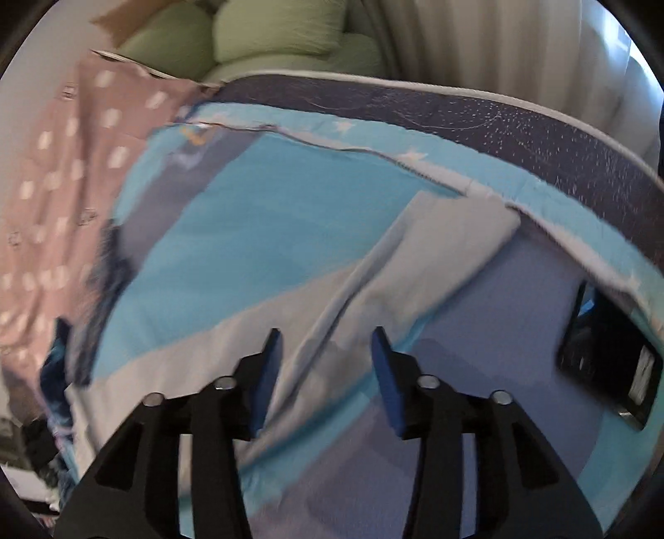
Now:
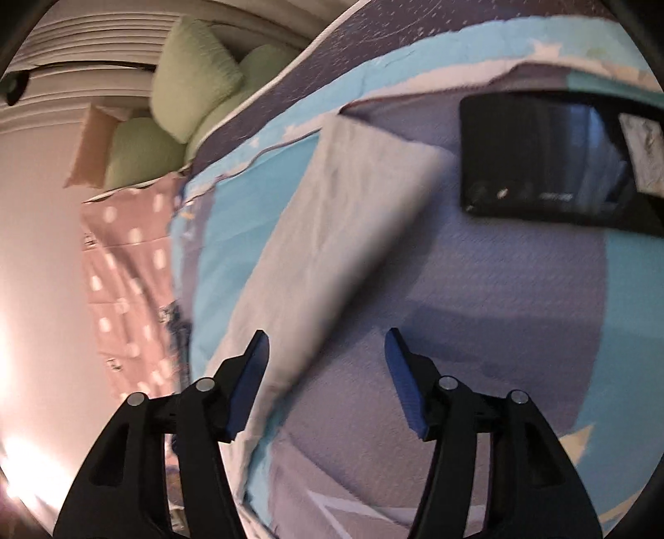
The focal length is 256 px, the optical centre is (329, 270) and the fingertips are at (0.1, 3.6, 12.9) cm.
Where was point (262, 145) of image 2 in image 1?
[354, 137]
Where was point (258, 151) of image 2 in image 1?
[350, 143]
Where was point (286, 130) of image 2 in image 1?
[404, 151]
